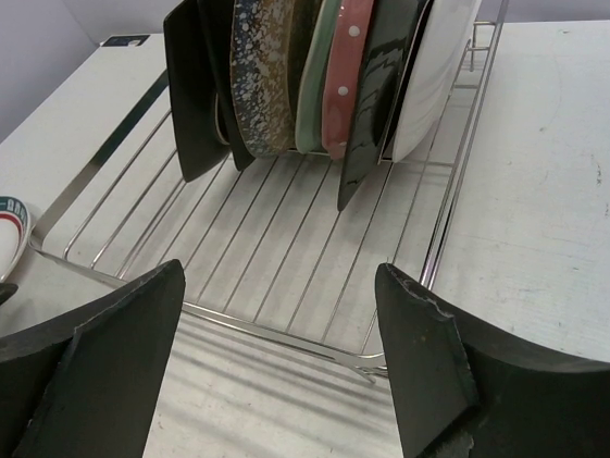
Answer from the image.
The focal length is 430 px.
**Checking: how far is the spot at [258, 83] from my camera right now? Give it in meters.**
0.284

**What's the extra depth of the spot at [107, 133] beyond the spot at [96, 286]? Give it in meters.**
0.175

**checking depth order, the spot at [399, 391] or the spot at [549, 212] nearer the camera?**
spot at [399, 391]

